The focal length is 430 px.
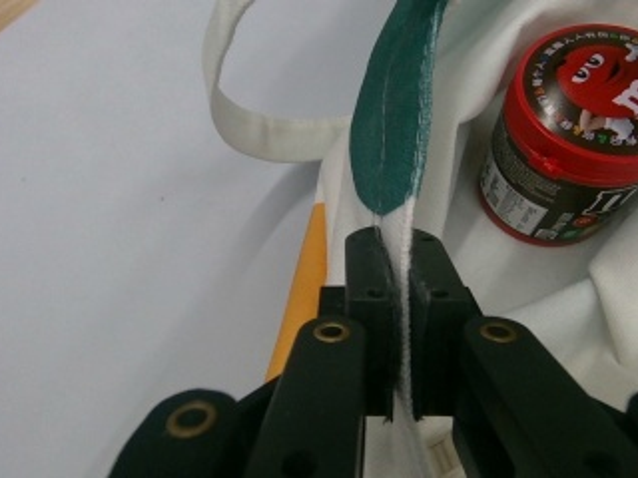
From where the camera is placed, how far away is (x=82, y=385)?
20.5 cm

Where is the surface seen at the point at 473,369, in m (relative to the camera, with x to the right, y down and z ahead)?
(0.024, 0.020, 0.066)

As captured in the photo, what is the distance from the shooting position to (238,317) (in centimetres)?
20.8

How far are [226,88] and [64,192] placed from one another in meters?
0.11

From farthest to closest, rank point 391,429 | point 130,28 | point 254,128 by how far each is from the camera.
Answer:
1. point 130,28
2. point 254,128
3. point 391,429

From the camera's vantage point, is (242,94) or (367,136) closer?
(367,136)

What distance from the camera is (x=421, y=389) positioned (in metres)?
0.08

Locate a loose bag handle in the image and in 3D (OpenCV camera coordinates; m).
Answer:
(262, 128), at (-0.027, -0.053, 0.210)

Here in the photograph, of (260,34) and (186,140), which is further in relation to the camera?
(260,34)

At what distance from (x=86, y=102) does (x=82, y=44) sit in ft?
0.18

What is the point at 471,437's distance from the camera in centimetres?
7.0

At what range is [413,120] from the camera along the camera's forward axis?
0.09 metres

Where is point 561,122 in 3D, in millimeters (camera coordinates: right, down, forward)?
(84, -40, 143)

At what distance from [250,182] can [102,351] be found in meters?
0.11

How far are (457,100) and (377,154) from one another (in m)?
0.07

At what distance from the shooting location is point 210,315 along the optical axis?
21.0 cm

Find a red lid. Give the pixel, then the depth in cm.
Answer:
[611,84], 14.4 cm

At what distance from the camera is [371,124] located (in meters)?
0.12

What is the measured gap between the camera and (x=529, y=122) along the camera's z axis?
0.15 m
